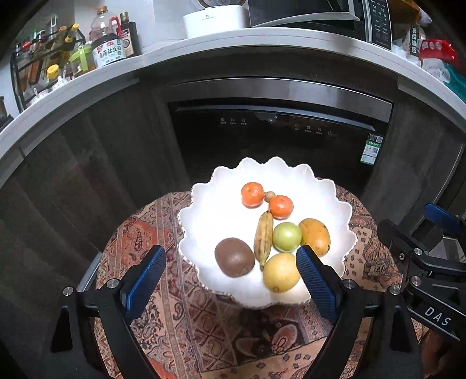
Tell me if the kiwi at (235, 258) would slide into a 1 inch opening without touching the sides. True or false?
False
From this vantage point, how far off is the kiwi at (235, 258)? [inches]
The depth is 9.5 inches.
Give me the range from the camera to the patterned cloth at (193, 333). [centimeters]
About 20.7 centimeters.
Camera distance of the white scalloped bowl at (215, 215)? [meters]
About 0.332 meters from the camera.
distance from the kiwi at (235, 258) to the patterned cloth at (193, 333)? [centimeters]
Roughly 13.8 centimeters in a straight line.
